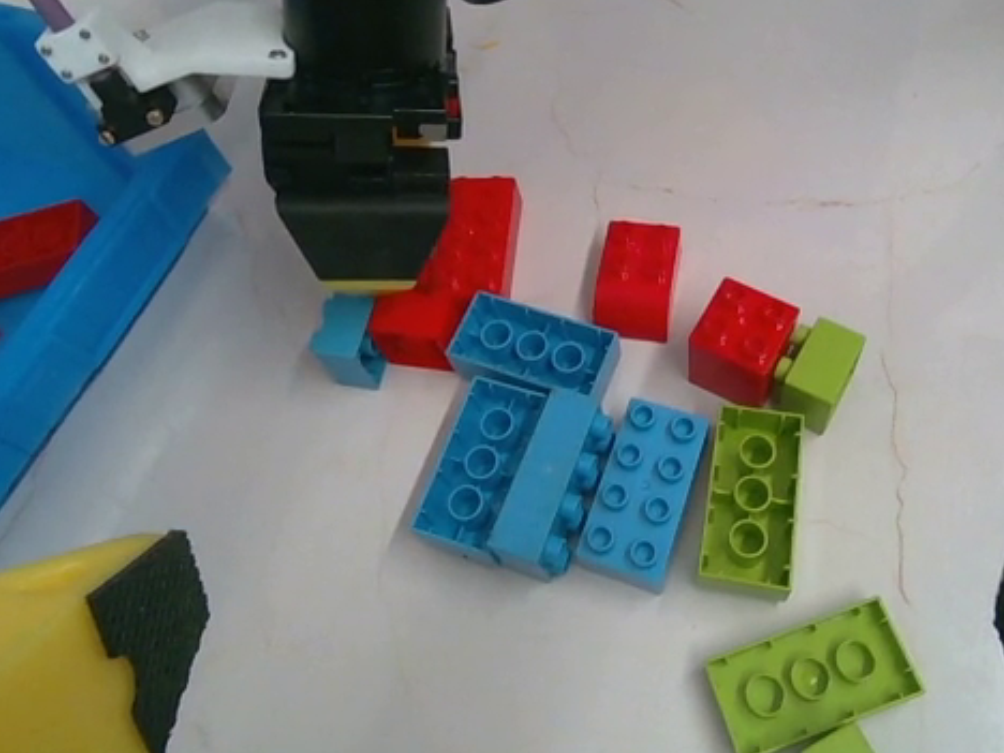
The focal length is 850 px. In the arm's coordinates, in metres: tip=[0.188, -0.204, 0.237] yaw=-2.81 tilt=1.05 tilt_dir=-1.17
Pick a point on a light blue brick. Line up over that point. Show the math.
Light blue brick: pixel (539, 522)
Going straight down, the gripper lands at: (680, 745)
Error right in the image ≈ -0.043 m
Error up in the image ≈ 0.066 m
Image right, in the arm's axes = (cos(yaw), sin(yaw)) = (cos(-2.81), sin(-2.81)) = (-0.946, -0.326)
Image up, in the arm's axes = (-sin(yaw), cos(yaw)) = (0.326, -0.946)
Move = error right * image right + error up * image up = -0.043 * (-0.946, -0.326) + 0.066 * (0.326, -0.946) = (0.062, -0.048) m
New position = tip + move = (0.188, -0.204) + (0.062, -0.048) = (0.250, -0.252) m
Length of the move = sqrt(0.062^2 + (-0.048)^2) = 0.078 m
Lined up before moving (within 0.02 m)? 0.078 >= 0.02, so no
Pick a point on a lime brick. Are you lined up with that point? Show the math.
Lime brick: pixel (754, 488)
Going straight down, the gripper lands at: (680, 745)
Error right in the image ≈ 0.033 m
Error up in the image ≈ 0.080 m
Image right, in the arm's axes = (cos(yaw), sin(yaw)) = (cos(-2.81), sin(-2.81)) = (-0.946, -0.326)
Image up, in the arm's axes = (-sin(yaw), cos(yaw)) = (0.326, -0.946)
Move = error right * image right + error up * image up = 0.033 * (-0.946, -0.326) + 0.080 * (0.326, -0.946) = (-0.005, -0.086) m
New position = tip + move = (0.188, -0.204) + (-0.005, -0.086) = (0.183, -0.290) m
Length of the move = sqrt((-0.005)^2 + (-0.086)^2) = 0.086 m
Lined up (within 0.02 m)? 0.086 >= 0.02, so no
